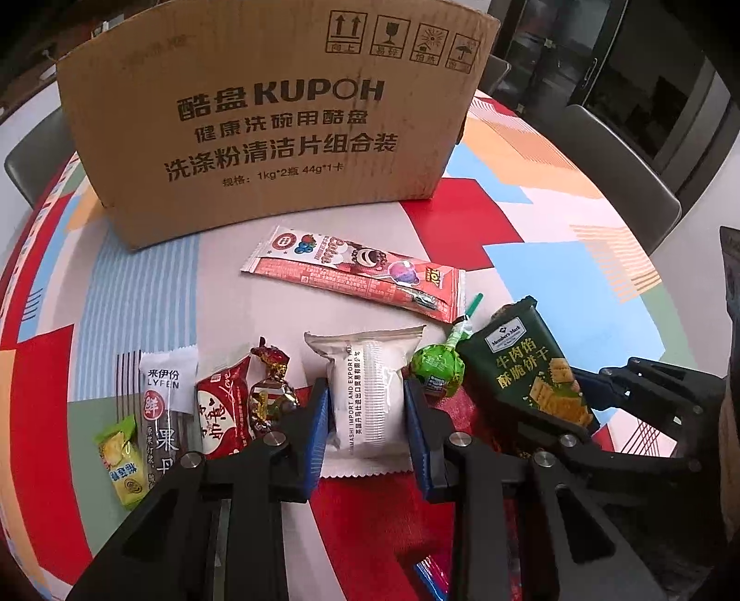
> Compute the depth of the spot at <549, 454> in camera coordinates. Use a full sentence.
From the lens, the spot at <549, 454> is about 6.5 cm away.
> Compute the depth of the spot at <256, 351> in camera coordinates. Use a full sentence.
From the lens, the spot at <256, 351> is about 12.0 cm away.
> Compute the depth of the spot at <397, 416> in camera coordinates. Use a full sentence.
From the lens, the spot at <397, 416> is about 10.4 cm away.
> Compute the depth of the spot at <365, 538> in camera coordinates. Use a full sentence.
From the lens, the spot at <365, 538> is about 9.8 cm away.
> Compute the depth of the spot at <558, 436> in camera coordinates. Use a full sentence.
From the lens, the spot at <558, 436> is about 8.9 cm away.
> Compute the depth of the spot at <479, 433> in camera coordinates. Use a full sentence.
From the lens, the spot at <479, 433> is about 12.7 cm away.
